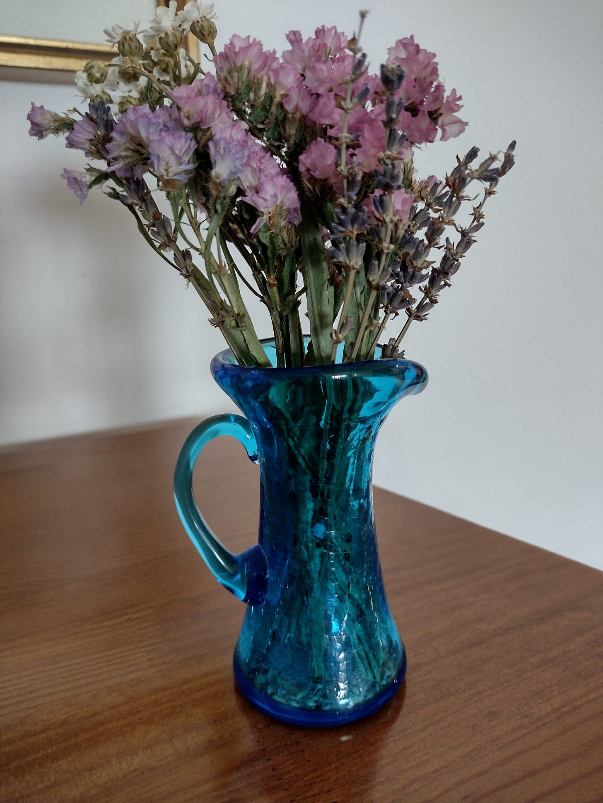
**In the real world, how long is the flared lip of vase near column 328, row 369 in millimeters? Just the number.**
61

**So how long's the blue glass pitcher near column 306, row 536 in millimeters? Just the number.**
117

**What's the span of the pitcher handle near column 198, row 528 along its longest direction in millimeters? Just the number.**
59

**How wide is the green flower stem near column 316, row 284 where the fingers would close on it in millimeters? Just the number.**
6

